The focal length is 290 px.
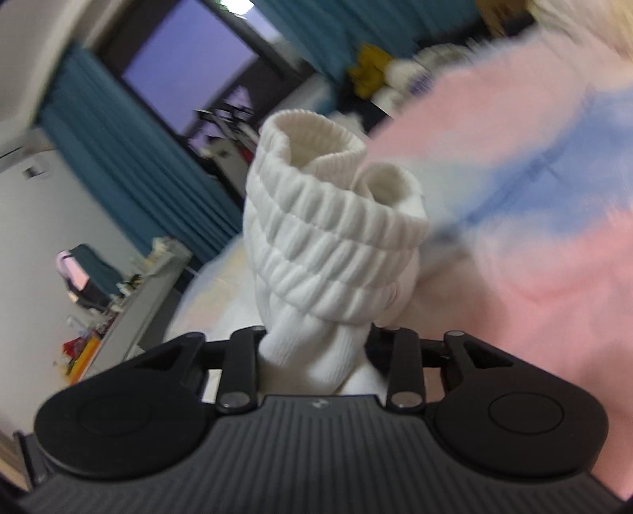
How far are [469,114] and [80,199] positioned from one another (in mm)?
2660

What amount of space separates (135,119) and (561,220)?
2.243 m

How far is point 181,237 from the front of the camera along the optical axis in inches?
80.73

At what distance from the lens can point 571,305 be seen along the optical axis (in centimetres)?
13.6

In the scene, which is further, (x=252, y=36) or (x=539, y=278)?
(x=252, y=36)

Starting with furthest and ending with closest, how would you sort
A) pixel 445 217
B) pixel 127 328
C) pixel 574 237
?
pixel 127 328 > pixel 445 217 > pixel 574 237

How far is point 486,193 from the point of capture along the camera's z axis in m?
0.271

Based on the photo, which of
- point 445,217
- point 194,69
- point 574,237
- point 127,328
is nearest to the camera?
point 574,237

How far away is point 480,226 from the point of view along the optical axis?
0.817 feet

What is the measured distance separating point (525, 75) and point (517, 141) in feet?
0.645

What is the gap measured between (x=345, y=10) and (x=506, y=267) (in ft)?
5.409

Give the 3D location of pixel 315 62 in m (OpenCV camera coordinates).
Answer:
(-0.038, -0.954, 1.305)

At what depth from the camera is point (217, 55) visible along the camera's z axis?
1582mm

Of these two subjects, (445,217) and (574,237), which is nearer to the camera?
(574,237)

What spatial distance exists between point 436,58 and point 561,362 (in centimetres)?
116.4

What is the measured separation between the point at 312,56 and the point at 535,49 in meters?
1.211

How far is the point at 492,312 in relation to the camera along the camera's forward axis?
0.594ft

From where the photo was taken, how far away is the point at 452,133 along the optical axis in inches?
15.41

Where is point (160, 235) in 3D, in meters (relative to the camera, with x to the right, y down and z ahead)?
(-1.271, -0.095, 2.053)

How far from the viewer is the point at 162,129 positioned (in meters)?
1.709

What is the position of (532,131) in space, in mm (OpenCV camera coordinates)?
(262, -145, 277)

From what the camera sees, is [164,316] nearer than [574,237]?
No

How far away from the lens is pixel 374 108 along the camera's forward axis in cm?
107.9
